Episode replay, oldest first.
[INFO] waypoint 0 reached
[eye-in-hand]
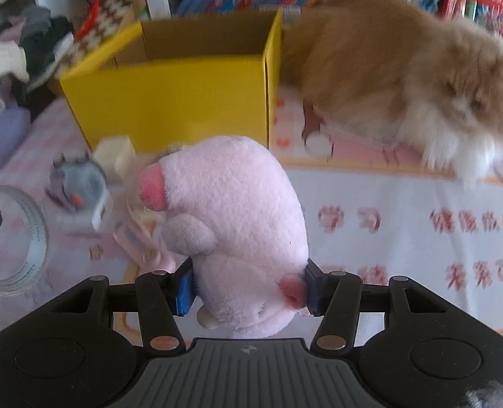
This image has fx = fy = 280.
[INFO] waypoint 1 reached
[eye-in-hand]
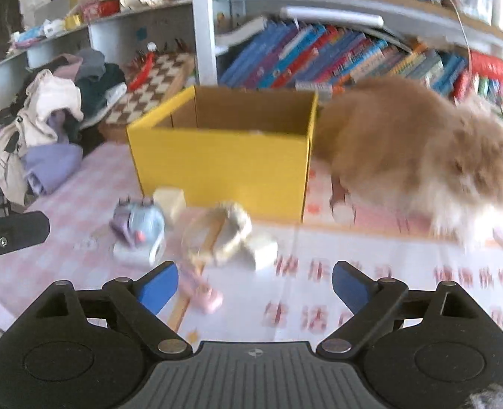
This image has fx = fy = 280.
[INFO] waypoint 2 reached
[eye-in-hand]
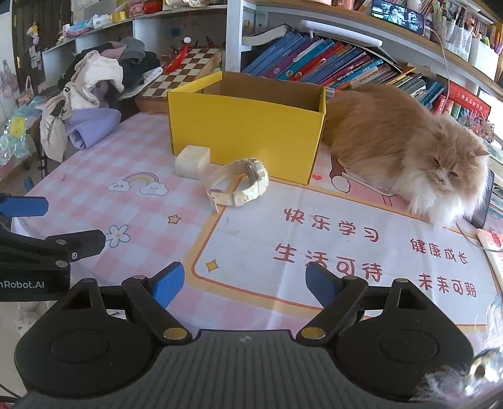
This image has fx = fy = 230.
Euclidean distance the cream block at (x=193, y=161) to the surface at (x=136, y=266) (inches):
7
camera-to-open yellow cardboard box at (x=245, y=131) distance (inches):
13
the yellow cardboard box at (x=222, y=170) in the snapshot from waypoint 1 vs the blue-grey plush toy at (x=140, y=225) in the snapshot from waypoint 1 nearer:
blue-grey plush toy
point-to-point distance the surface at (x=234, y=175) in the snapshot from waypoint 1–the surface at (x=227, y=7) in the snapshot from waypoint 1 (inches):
25
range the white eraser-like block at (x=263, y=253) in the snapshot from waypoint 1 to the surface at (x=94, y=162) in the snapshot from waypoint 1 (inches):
17
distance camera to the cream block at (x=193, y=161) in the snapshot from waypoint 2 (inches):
13
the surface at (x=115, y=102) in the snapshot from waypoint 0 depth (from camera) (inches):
10
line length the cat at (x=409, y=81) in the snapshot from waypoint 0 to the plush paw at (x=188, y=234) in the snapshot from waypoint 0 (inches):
12
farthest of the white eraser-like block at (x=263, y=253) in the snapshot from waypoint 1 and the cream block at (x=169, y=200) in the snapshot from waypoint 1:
cream block
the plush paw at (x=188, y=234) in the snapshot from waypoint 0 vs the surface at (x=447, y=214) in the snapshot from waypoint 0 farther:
surface at (x=447, y=214) in the snapshot from waypoint 0
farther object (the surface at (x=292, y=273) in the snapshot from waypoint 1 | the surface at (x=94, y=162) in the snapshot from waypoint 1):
surface at (x=94, y=162) in the snapshot from waypoint 1
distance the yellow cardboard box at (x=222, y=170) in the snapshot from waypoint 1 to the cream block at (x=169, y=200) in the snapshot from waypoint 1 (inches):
3
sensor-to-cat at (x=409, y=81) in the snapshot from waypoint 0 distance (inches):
11
